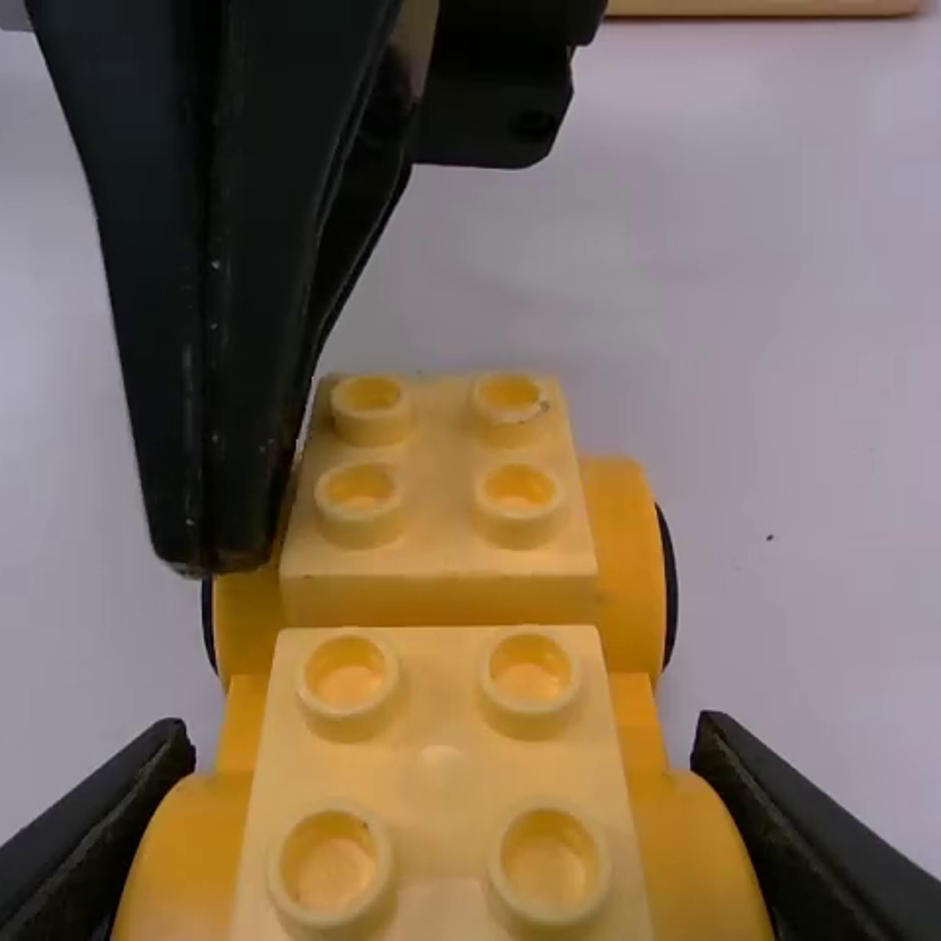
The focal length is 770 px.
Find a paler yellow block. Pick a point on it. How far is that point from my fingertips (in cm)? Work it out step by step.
Where the fingertips would meet: at (445, 761), depth ≈ 9.5 cm
Paler yellow block: at (440, 794), depth ≈ 6.5 cm
Forward = object depth - fingertip depth = 6.5 - 9.5 = -3.0 cm
Right of the fingertips ≈ -0.1 cm
Down from the fingertips ≈ -0.8 cm
Total distance = √(forward² + right² + down²) = √((-3.0)² + (-0.1)² + (-0.8)²) = 3.1 cm
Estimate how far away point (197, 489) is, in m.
0.073
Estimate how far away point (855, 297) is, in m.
0.193
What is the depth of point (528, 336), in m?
0.183
